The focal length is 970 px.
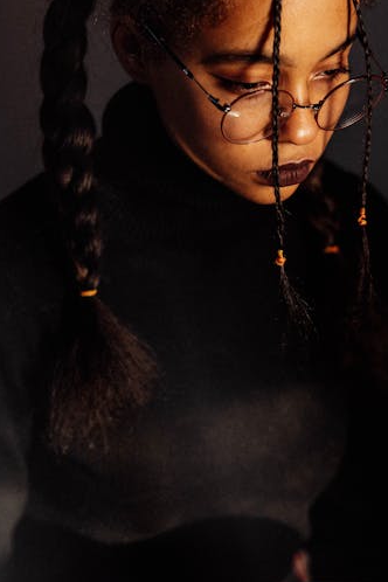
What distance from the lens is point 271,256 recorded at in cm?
83

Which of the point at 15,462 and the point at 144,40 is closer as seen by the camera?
the point at 144,40

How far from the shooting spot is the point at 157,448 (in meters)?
0.85

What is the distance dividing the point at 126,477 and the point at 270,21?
409 millimetres

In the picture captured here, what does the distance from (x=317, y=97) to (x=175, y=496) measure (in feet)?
1.26

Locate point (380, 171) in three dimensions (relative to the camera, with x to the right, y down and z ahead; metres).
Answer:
(0.18, -0.11, 0.95)

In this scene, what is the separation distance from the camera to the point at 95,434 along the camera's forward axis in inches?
32.3

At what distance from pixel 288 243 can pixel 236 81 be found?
0.69 ft

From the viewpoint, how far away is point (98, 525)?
2.86ft

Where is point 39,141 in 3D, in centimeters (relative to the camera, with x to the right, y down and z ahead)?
(-12, -11, 76)

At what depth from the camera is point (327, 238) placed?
88 cm

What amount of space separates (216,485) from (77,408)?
6.7 inches

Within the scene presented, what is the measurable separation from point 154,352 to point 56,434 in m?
0.11

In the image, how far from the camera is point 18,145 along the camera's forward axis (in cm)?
77

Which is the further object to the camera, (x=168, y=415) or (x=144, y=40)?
(x=168, y=415)

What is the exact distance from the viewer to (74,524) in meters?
0.87

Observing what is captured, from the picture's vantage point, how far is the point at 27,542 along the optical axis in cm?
87

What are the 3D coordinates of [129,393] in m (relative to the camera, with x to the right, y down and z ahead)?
(-0.05, 0.09, 0.81)

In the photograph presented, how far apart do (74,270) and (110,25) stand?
0.18m

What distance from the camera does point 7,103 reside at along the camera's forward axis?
0.76 m
